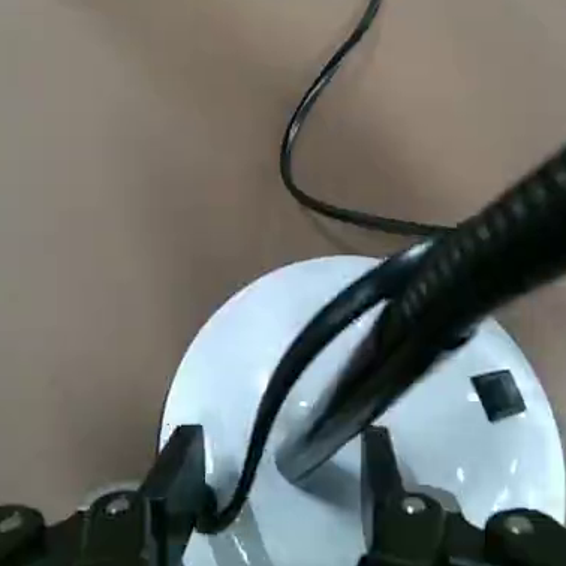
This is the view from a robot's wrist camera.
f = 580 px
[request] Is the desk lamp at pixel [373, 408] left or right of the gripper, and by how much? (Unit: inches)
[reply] 0.8 inches right.
